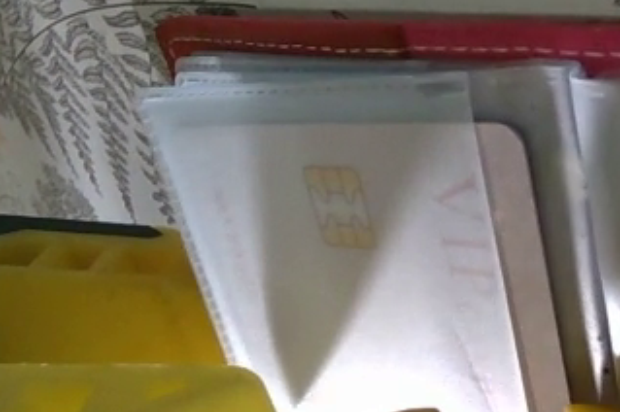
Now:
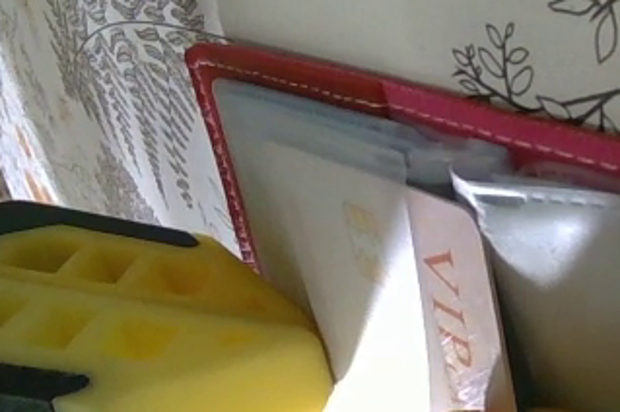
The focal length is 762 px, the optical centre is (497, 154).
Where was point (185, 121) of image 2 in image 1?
hidden
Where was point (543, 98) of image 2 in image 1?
out of view
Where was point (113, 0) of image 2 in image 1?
out of view
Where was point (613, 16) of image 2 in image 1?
out of view
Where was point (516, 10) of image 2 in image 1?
out of view
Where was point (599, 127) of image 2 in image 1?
out of view
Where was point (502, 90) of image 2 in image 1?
out of view
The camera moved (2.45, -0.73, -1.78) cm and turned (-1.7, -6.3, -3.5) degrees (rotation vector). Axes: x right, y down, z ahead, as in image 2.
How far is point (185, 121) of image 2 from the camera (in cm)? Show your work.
In image 1: hidden, so can't triangulate
Depth ≈ 17.3 cm
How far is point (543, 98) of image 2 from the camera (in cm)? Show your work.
In image 1: out of view, so can't triangulate
Depth ≈ 7.9 cm
